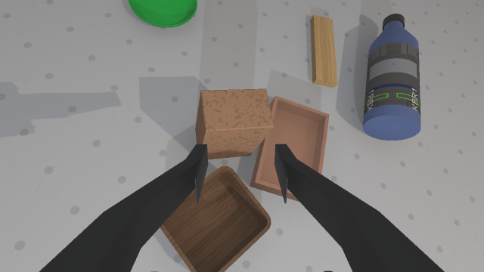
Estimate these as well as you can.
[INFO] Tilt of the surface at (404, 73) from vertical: 78 degrees
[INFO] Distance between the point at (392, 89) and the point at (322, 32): 14 cm
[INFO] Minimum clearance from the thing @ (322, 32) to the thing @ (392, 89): 4 cm
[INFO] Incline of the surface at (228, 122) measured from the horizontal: 0 degrees
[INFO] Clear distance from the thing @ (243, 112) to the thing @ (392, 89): 15 cm
